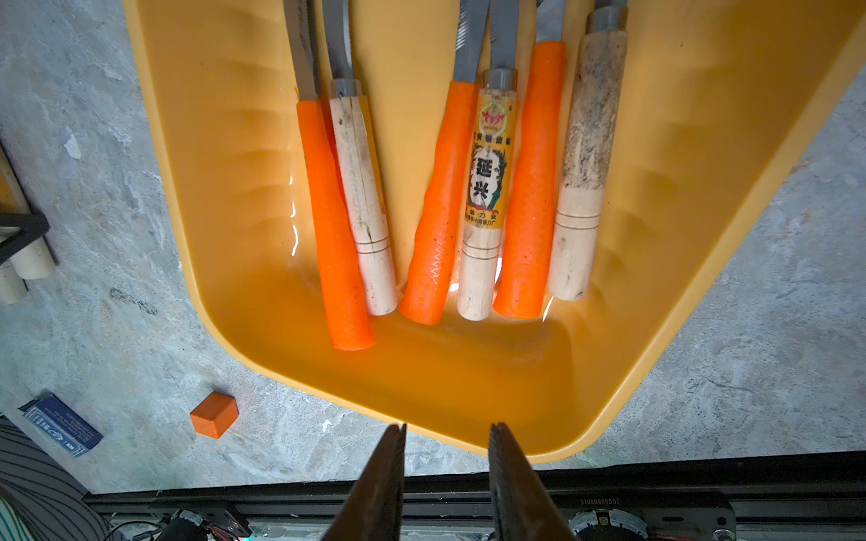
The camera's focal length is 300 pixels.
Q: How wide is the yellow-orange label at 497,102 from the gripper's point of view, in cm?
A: about 2.0cm
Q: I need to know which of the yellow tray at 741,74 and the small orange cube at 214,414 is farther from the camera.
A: the small orange cube
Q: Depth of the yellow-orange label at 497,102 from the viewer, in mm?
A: about 149mm
